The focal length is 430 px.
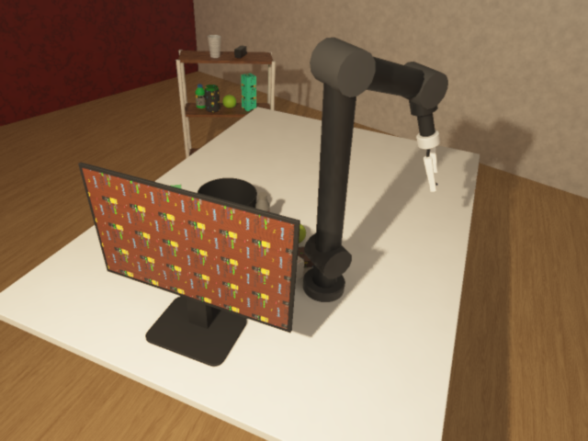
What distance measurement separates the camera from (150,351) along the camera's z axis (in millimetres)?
1057

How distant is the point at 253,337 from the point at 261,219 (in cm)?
41.5

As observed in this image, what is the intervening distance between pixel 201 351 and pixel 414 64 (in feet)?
2.943

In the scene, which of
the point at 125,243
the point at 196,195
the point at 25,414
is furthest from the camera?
the point at 25,414

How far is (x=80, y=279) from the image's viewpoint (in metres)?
1.242

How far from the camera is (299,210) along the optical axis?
5.205ft

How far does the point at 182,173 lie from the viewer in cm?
176.1

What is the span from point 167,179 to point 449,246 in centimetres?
109.0

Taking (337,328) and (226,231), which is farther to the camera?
(337,328)

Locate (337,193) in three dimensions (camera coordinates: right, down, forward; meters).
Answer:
(0.104, -0.065, 1.029)

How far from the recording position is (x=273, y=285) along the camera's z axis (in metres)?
0.918

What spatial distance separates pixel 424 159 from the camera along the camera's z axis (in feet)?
3.780

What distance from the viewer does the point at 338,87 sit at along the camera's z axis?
0.842 meters

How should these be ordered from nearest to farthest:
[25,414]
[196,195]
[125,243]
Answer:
[196,195] → [125,243] → [25,414]

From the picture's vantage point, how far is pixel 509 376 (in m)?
1.963

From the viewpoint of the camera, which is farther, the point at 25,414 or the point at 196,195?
the point at 25,414

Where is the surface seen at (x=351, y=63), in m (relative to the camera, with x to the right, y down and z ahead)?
(0.110, -0.301, 0.827)

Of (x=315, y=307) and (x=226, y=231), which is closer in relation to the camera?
(x=226, y=231)

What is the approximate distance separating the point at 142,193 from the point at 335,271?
0.540 metres

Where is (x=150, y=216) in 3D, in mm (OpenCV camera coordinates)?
(-313, -9, 940)

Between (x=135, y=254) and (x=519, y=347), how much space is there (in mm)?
1899

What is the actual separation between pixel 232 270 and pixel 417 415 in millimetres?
522

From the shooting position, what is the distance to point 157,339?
107.5 centimetres
